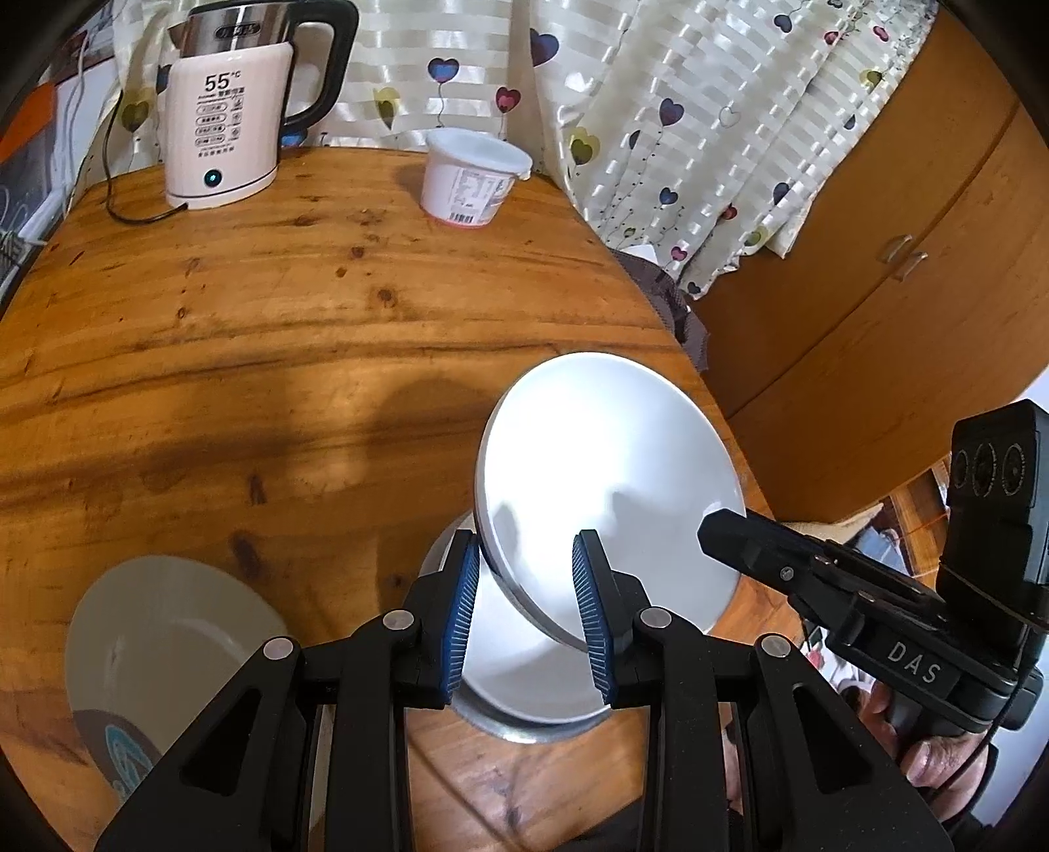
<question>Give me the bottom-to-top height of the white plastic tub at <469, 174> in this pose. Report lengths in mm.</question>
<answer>approximately 89 mm</answer>
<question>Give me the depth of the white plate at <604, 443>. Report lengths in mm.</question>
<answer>approximately 165 mm</answer>
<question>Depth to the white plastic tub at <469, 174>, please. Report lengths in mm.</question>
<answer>approximately 336 mm</answer>
